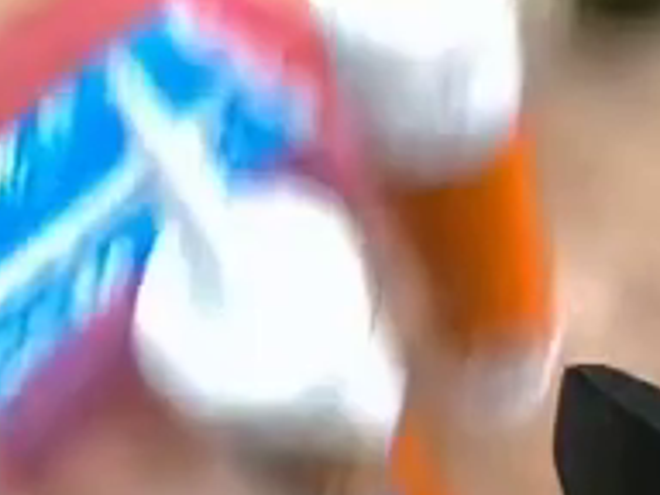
Query: What's the camera's distance to the point at column 108, row 190?
Result: Roughly 49.0 centimeters.
Query: The point at column 517, row 455 is how far from the point at column 12, row 314?
Result: Roughly 21.1 centimeters.
Query: The point at column 417, row 108 to the point at column 407, row 328, how far?
Result: Roughly 19.3 centimeters.
